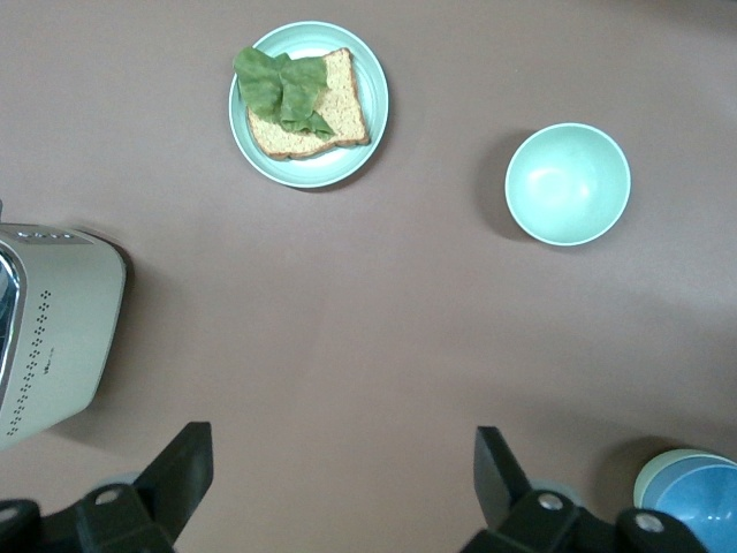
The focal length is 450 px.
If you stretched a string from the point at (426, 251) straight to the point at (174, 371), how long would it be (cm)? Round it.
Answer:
Approximately 38 cm.
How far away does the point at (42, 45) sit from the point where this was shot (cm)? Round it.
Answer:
Approximately 60 cm.
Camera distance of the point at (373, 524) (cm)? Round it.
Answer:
Approximately 60 cm.
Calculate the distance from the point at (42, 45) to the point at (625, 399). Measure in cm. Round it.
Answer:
Approximately 90 cm.
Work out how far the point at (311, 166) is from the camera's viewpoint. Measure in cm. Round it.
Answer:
Approximately 57 cm.
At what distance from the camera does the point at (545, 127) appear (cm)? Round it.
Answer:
Approximately 55 cm.
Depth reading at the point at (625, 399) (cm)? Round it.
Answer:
Approximately 56 cm.
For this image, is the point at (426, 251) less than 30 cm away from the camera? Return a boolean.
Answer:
False
